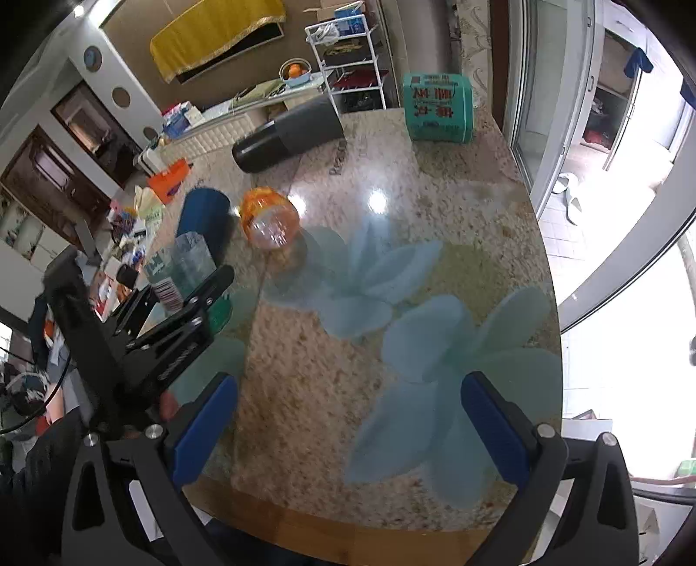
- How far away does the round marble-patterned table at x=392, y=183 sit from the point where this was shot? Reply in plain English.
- Looks like 31.3 cm.
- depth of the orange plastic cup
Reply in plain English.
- Around 26.8 cm.
